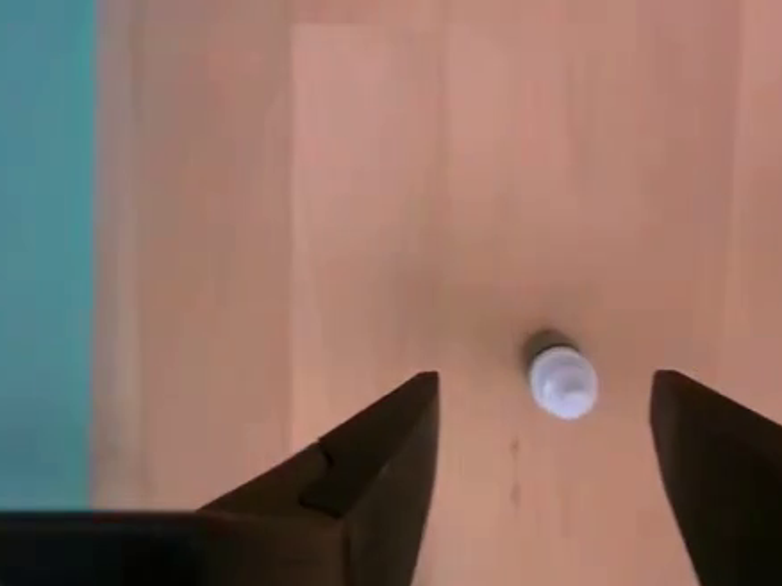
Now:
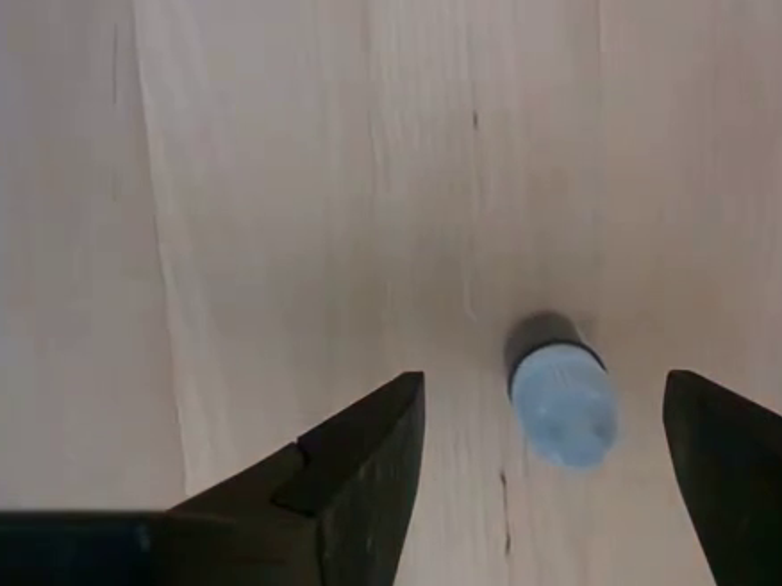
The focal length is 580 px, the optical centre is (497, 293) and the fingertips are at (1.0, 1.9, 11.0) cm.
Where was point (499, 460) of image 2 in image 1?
[511, 433]
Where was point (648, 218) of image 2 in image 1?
[617, 265]
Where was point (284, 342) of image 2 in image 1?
[367, 339]
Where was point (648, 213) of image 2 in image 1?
[617, 261]
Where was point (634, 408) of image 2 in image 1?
[610, 394]
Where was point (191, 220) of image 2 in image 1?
[314, 253]
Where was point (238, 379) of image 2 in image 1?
[333, 366]
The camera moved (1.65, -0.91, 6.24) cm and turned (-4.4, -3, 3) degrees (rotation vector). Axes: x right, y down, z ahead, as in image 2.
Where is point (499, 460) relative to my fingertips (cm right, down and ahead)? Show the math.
Match in image 1: (511, 433)
Lens distortion: small
With the camera's turn undone = (511, 433) rotated by (4.4, 3, -3) degrees = (547, 385)
Parallax in y = 385 - 460 = -75 px
Pixels from centre = 385 - 293 = 92 px
Depth = (focal length · move down - pixels from centre · move ahead) / parallax = (580 · (-0.91) - 92 · 6.24) / (-75) = (-527.8 - 574.08) / (-75) = -1101.88 / (-75) = 14.7 cm
Right of the camera = (x - centre x) · depth / focal length = (499 - 497) · 14.7 / 580 = 0.1 cm
Down from the camera = (y - centre y) · depth / focal length = (460 - 293) · 14.7 / 580 = 4.2 cm
Offset = (right, down, depth) - fingertips = (0.1, 4.2, 14.7) - (1.0, 1.9, 11.0) = (-0.9, 2.3, 3.7) cm
Is that point where the fingertips would close? no
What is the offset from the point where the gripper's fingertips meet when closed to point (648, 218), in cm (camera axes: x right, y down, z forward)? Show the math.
Match in image 1: (617, 265)
Lens distortion: small
With the camera's turn undone = (617, 265) rotated by (4.4, 3, -3) degrees = (647, 212)
Parallax in y = 212 - 218 = -6 px, too small to triangulate
Depth ≈ 12.9 cm
Right of the camera = (x - centre x) · depth / focal length = (648 - 497) · 12.9 / 580 = 3.4 cm
Down from the camera = (y - centre y) · depth / focal length = (218 - 293) · 12.9 / 580 = -1.7 cm
Offset = (right, down, depth) - fingertips = (3.4, -1.7, 12.9) - (1.0, 1.9, 11.0) = (2.4, -3.6, 1.9) cm
Is that point where the fingertips would close? no
